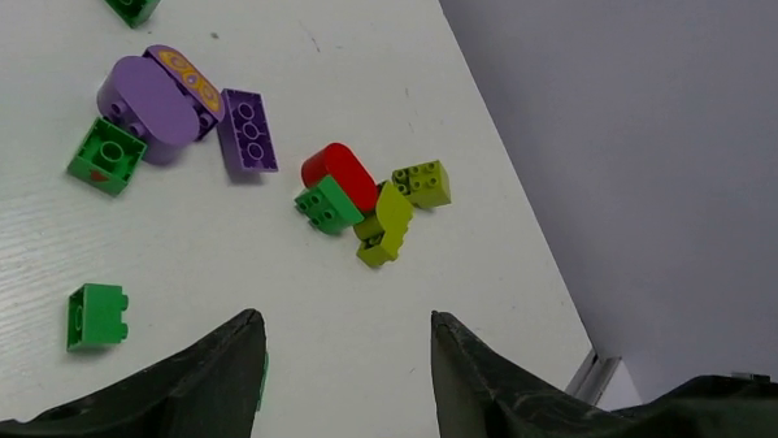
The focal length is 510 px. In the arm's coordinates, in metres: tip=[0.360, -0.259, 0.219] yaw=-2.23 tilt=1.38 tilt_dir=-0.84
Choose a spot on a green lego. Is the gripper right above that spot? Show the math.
Green lego: pixel (107, 159)
Going straight down, the gripper lands at: (112, 403)
Error right in the image ≈ -0.039 m
Error up in the image ≈ 0.133 m
Image right, in the arm's axes = (cos(yaw), sin(yaw)) = (cos(-2.23), sin(-2.23)) = (-0.612, -0.790)
Image up, in the arm's axes = (-sin(yaw), cos(yaw)) = (0.790, -0.612)
Move = error right × image right + error up × image up = -0.039 × (-0.612, -0.790) + 0.133 × (0.790, -0.612) = (0.129, -0.051) m
Target = tip + move = (0.360, -0.259) + (0.129, -0.051) = (0.489, -0.310) m
Distance to move = √(0.129² + (-0.051)²) = 0.139 m
Lined up (within 0.02 m)? 0.139 ≥ 0.02, so no
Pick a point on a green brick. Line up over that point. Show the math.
Green brick: pixel (98, 304)
Going straight down, the gripper lands at: (112, 403)
Error right in the image ≈ -0.026 m
Error up in the image ≈ 0.044 m
Image right, in the arm's axes = (cos(yaw), sin(yaw)) = (cos(-2.23), sin(-2.23)) = (-0.612, -0.790)
Image up, in the arm's axes = (-sin(yaw), cos(yaw)) = (0.790, -0.612)
Move = error right × image right + error up × image up = -0.026 × (-0.612, -0.790) + 0.044 × (0.790, -0.612) = (0.051, -0.006) m
Target = tip + move = (0.360, -0.259) + (0.051, -0.006) = (0.411, -0.265) m
Distance to move = √(0.051² + (-0.006)²) = 0.051 m
Lined up to begin with (within 0.02 m)? 0.051 ≥ 0.02, so no
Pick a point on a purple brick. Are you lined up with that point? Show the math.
Purple brick: pixel (138, 98)
Going straight down, the gripper lands at: (112, 403)
Error right in the image ≈ -0.033 m (measured parallel to the ground, though from here the point appears right of the landing spot)
Error up in the image ≈ 0.175 m
Image right, in the arm's axes = (cos(yaw), sin(yaw)) = (cos(-2.23), sin(-2.23)) = (-0.612, -0.790)
Image up, in the arm's axes = (-sin(yaw), cos(yaw)) = (0.790, -0.612)
Move = error right × image right + error up × image up = -0.033 × (-0.612, -0.790) + 0.175 × (0.790, -0.612) = (0.158, -0.081) m
Target = tip + move = (0.360, -0.259) + (0.158, -0.081) = (0.518, -0.340) m
Distance to move = √(0.158² + (-0.081)²) = 0.178 m
Lined up (within 0.02 m)? 0.178 ≥ 0.02, so no
